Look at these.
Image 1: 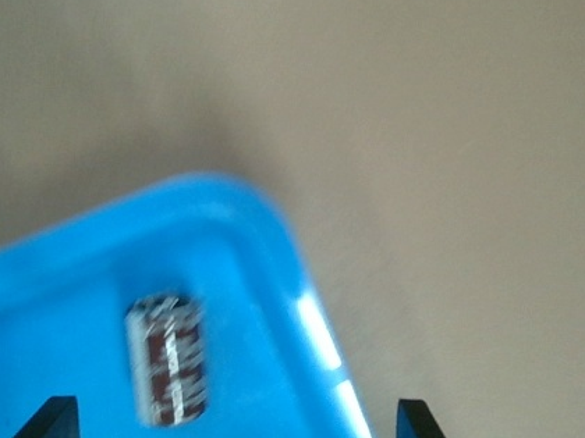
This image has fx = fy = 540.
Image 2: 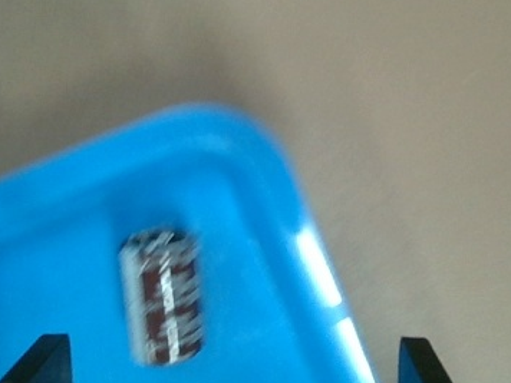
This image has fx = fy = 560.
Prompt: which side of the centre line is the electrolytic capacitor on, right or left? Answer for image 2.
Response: left

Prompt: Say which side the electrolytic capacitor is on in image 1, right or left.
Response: left

